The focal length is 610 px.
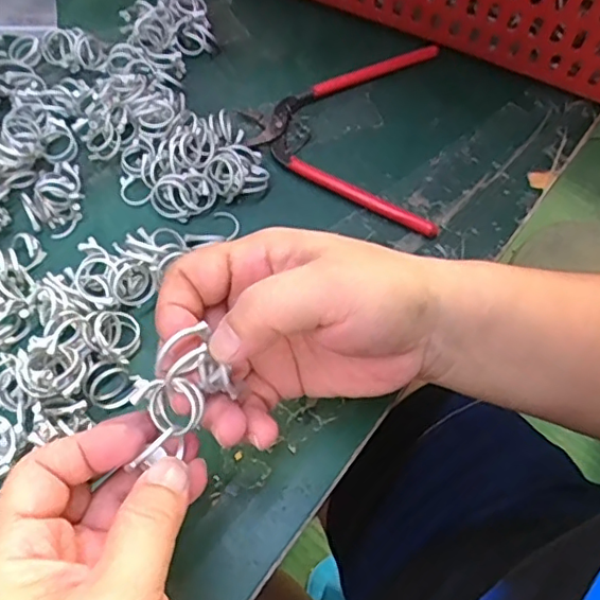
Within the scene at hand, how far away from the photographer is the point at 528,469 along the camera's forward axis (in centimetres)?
42.4

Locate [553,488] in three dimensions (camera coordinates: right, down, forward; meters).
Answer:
(0.176, 0.130, 0.419)

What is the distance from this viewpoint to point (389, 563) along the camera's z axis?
428 mm

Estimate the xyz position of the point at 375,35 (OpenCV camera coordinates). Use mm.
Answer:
(55, -191, 438)

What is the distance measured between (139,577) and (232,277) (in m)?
0.113

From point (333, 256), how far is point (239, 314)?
0.041 metres

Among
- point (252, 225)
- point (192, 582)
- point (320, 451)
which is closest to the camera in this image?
point (192, 582)

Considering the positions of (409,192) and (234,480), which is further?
(409,192)

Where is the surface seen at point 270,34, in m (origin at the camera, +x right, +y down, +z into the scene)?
(-0.021, -0.192, 0.439)

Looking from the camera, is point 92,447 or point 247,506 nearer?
point 92,447

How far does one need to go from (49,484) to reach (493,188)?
304mm

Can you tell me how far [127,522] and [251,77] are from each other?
31.6 centimetres

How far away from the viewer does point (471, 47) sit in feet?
1.348

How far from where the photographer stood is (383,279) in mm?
220

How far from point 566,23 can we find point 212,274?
28.1 cm

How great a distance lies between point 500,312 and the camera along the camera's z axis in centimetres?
24.7

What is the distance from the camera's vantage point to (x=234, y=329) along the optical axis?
0.218m

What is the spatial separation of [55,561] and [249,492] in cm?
11.1

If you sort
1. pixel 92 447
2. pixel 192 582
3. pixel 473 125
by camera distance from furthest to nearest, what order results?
pixel 473 125, pixel 192 582, pixel 92 447

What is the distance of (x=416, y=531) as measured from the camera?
424 millimetres

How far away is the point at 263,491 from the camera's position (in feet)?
0.969

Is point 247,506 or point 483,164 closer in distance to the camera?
point 247,506

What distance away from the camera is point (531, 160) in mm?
394
